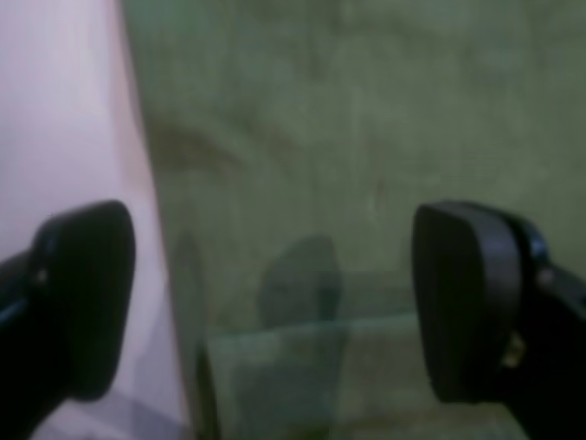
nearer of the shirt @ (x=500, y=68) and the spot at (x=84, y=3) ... The spot at (x=84, y=3).
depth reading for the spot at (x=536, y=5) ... 0.171 meters.
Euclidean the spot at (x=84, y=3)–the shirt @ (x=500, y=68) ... 0.139 meters.
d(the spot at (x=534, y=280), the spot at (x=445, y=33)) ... 0.119 meters.
